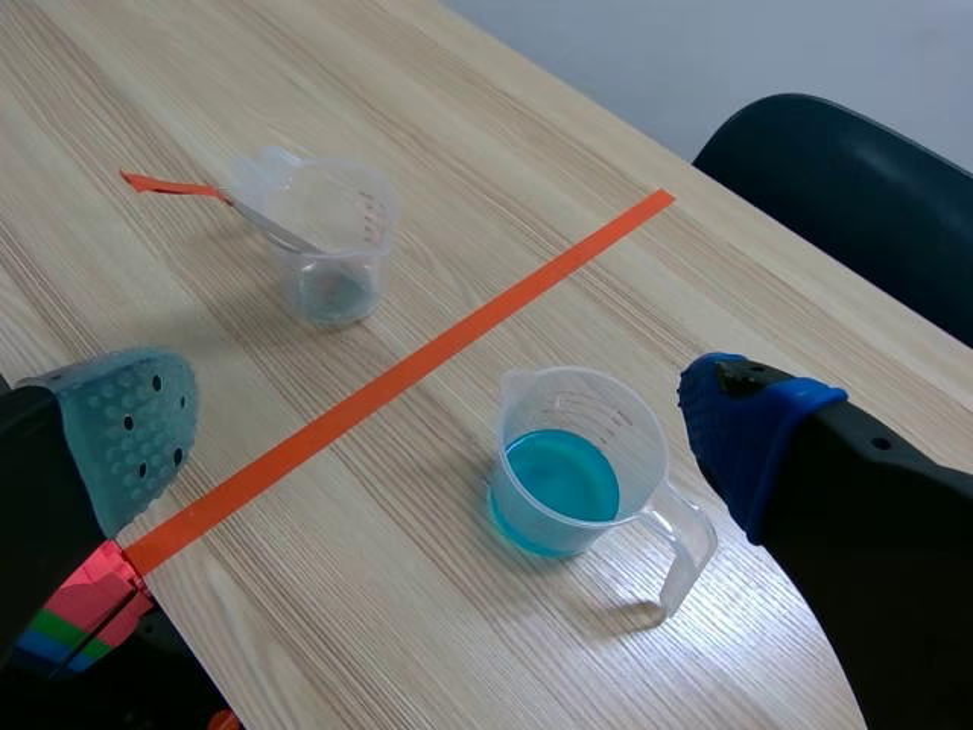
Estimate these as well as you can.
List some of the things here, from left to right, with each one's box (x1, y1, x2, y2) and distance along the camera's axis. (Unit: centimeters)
- orange tape strip: [125, 190, 673, 575]; 34.4 cm
- clear plastic measuring cup: [231, 148, 398, 325]; 44.0 cm
- clear plastic measuring cup: [491, 367, 716, 616]; 38.3 cm
- dark green chair: [693, 94, 973, 347]; 57.5 cm

